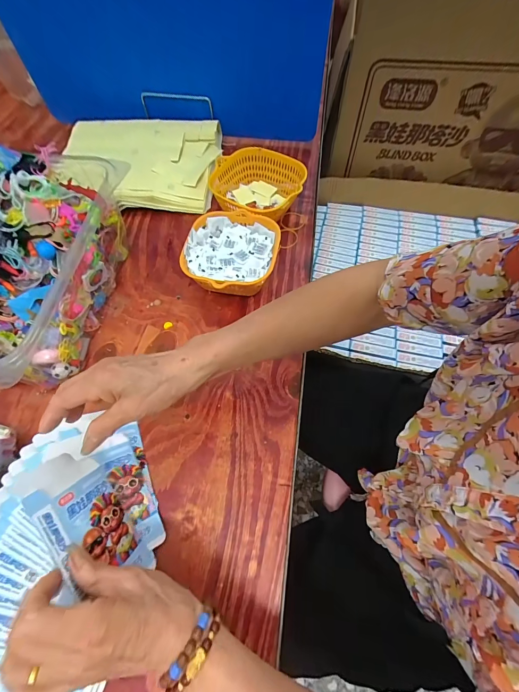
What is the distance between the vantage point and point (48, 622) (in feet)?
0.665

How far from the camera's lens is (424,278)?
0.263m

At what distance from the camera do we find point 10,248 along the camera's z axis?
412mm

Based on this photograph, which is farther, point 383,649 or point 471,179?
point 471,179

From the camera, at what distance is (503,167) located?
28.00 inches

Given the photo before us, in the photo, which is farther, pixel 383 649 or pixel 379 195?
pixel 379 195

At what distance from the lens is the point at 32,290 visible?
430 millimetres

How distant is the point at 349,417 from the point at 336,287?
1.255 ft

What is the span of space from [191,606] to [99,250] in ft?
1.430

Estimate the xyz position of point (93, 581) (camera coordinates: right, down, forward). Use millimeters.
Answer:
(-131, 186, 242)

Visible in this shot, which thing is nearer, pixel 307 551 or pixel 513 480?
pixel 513 480

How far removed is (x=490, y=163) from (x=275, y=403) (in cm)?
78.1

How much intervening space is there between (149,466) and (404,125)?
2.722 feet

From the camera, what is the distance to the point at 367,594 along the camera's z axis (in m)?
0.414

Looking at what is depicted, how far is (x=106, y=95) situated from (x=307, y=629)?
1.011 meters

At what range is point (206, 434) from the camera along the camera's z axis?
0.389 meters

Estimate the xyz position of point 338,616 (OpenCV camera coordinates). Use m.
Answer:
(0.103, 0.355, 0.401)

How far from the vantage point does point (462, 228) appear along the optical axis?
755 millimetres

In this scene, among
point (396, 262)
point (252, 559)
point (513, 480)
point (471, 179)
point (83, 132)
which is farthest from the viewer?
point (471, 179)

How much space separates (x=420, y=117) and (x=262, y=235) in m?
0.493

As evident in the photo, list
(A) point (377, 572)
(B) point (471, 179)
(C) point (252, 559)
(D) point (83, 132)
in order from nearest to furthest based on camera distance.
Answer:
(C) point (252, 559) → (A) point (377, 572) → (D) point (83, 132) → (B) point (471, 179)

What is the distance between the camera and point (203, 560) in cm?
33.2

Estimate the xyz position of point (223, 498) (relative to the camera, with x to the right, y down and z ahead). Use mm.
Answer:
(-43, 179, 358)
